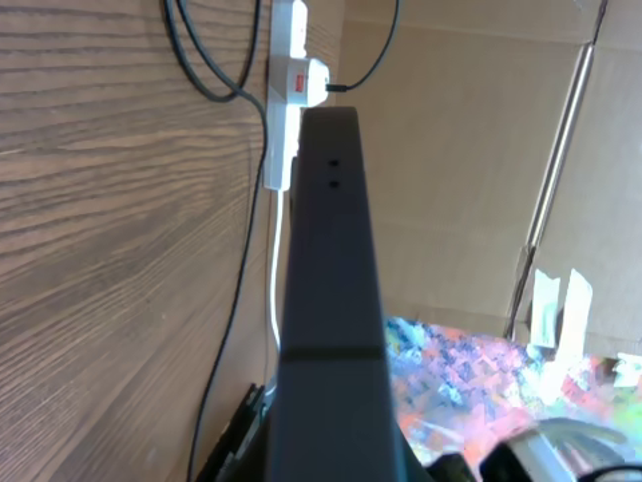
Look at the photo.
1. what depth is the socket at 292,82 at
Approx. 0.458 metres
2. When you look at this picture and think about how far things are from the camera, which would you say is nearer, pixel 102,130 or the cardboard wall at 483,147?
Pixel 102,130
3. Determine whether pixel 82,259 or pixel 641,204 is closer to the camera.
Pixel 82,259
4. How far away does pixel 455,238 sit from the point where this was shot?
Approx. 0.900 metres
